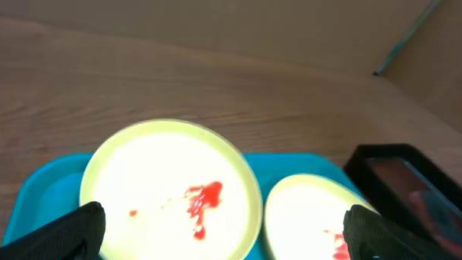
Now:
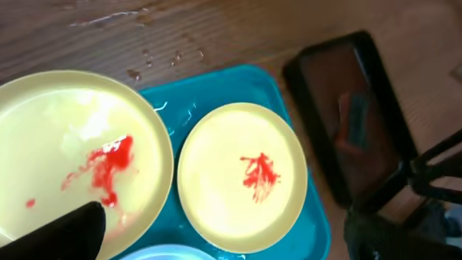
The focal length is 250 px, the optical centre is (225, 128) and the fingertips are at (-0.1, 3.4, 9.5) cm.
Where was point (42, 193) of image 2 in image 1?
[145, 208]
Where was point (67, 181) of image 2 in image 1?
[167, 204]
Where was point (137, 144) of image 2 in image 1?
[226, 190]
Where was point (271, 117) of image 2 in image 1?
[344, 195]
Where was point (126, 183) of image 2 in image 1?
[215, 221]
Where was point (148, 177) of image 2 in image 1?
[234, 221]
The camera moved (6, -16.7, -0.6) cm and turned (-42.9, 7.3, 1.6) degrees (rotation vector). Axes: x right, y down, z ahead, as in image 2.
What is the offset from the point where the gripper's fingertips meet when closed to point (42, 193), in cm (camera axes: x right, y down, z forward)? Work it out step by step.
Same point in image 1: (145, 208)
Lens distortion: small
Corrected for the turn = (145, 208) rotated by (42.9, -7.3, -1.6) degrees = (101, 13)
Shift in y = 13 - 193 = -180 px
Pixels from centre = 13 - 128 = -115 px
Depth = (focal length × move down - pixels from centre × move ahead) / shift = (250 × (-16.7) - (-115) × (-0.6)) / (-180) = (-4175 - 69) / (-180) = -4244 / (-180) = 23.6 cm
Right of the camera ≈ -17.5 cm
Down from the camera ≈ 6.2 cm
Offset = (right, down, depth) - fingertips = (-17.5, 6.2, 23.6) - (-0.1, 3.4, 9.5) = (-17.4, 2.8, 14.1) cm
Would the fingertips close on that exact spot? no
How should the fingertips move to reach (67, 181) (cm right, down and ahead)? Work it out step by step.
Same point in image 1: (167, 204)
Lens distortion: small
Corrected for the turn = (167, 204) rotated by (42.9, -7.3, -1.6) degrees = (125, 7)
Shift in y = 7 - 181 = -174 px
Pixels from centre = 7 - 128 = -121 px
Depth = (focal length × move down - pixels from centre × move ahead) / shift = (250 × (-16.7) - (-121) × (-0.6)) / (-174) = (-4175 - 72.6) / (-174) = -4247.6 / (-174) = 24.4 cm
Right of the camera ≈ -15.6 cm
Down from the camera ≈ 5.3 cm
Offset = (right, down, depth) - fingertips = (-15.6, 5.3, 24.4) - (-0.1, 3.4, 9.5) = (-15.5, 1.9, 14.9) cm
Would the fingertips close on that exact spot? no
